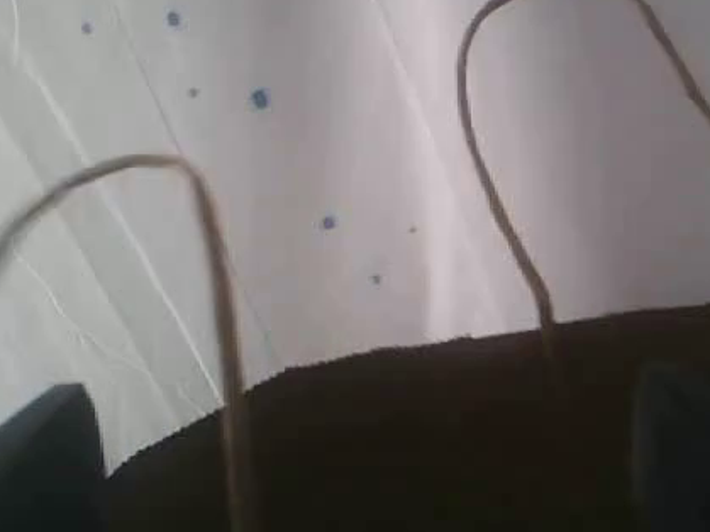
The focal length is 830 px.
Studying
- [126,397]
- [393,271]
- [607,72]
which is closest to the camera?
[607,72]

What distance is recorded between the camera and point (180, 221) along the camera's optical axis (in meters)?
0.51

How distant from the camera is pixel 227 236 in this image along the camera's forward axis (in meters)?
0.50

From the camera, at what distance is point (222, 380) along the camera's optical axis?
562mm

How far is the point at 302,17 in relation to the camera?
0.41 m

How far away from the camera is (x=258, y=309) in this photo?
0.52 metres

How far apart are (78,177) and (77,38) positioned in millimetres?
92

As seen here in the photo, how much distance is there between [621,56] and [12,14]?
0.34m

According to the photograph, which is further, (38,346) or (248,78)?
(38,346)

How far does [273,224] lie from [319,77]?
9.9 centimetres

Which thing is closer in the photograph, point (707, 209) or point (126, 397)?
point (707, 209)

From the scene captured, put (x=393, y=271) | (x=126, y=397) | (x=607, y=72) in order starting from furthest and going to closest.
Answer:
1. (x=126, y=397)
2. (x=393, y=271)
3. (x=607, y=72)

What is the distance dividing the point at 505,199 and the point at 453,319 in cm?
8.2

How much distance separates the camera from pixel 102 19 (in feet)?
1.50

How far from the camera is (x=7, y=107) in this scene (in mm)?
513

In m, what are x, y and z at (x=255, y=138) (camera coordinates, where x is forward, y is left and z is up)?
(0.458, 0.055, 0.071)

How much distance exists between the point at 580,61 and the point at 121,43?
250 mm

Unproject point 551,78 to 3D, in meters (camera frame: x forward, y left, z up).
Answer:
(0.376, -0.089, 0.085)

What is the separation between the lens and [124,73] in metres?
0.47

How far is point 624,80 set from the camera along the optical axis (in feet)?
1.19

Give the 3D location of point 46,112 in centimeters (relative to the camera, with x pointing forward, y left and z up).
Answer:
(50.4, 18.8, 9.3)

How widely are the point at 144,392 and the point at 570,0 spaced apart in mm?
398
